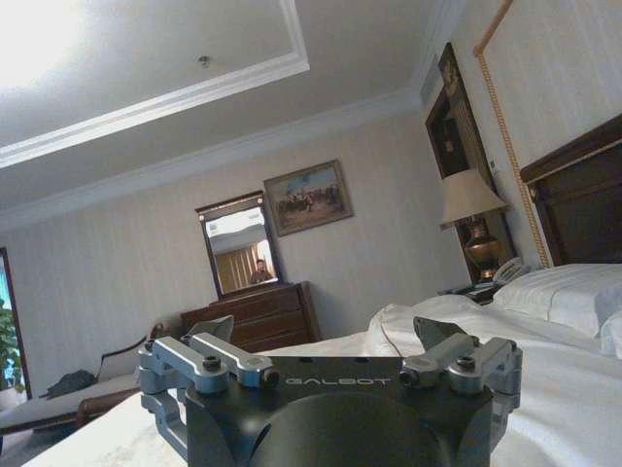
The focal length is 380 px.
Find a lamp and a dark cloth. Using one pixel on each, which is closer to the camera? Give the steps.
Lamp: at (467, 195), depth: about 230.8 cm
Dark cloth: at (74, 381), depth: about 368.2 cm
Depths: 230.8 < 368.2
Closer to the camera: lamp
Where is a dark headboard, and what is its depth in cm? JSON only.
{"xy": [575, 182], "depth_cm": 158.5}
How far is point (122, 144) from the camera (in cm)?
338.3
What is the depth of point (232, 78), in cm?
294.9
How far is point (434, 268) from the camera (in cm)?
363.4
